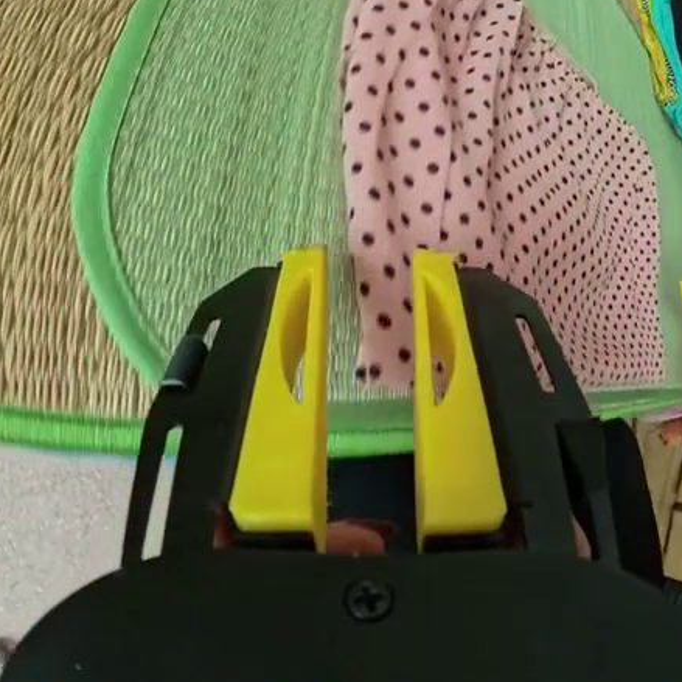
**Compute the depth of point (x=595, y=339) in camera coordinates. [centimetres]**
42.2 cm

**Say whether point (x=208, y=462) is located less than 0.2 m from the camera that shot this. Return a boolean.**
true

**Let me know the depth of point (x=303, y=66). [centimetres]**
22.0 cm

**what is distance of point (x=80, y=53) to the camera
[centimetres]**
15.1 cm

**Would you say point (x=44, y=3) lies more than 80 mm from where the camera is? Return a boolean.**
true

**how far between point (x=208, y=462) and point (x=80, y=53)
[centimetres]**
19.5 cm

